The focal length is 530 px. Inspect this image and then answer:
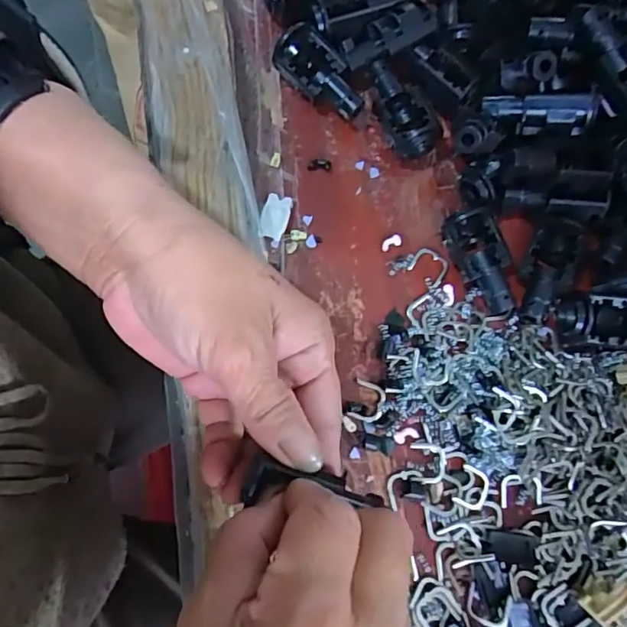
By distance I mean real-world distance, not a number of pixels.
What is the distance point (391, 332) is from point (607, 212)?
12.6cm

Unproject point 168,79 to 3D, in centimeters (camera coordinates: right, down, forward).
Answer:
(-7.3, -11.8, 26.8)

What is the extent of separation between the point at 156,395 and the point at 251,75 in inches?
9.02

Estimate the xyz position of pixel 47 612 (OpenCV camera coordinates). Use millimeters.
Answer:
(-127, 143, 252)

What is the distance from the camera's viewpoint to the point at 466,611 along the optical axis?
0.240 metres

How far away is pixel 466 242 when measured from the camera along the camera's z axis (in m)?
0.274

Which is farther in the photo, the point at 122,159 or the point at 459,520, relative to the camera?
the point at 459,520

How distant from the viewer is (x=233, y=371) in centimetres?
17.2

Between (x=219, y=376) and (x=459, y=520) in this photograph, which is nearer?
(x=219, y=376)

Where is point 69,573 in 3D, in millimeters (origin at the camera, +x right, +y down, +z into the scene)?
(-127, 135, 276)

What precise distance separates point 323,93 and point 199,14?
0.075m

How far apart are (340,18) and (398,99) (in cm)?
5.1

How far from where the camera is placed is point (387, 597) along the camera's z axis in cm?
14.1

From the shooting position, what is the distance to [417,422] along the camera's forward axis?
25.6 cm

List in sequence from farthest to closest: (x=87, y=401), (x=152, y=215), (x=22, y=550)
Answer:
1. (x=87, y=401)
2. (x=22, y=550)
3. (x=152, y=215)

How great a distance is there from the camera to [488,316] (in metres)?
0.272

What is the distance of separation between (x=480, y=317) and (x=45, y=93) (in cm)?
21.4

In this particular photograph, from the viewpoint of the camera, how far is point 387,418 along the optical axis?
25.4 centimetres

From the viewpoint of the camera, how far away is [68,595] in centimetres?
27.3

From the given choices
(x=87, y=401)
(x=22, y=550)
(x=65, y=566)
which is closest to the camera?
(x=22, y=550)

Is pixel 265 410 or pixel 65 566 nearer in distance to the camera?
pixel 265 410

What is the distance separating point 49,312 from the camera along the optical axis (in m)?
0.325

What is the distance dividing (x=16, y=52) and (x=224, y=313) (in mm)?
120
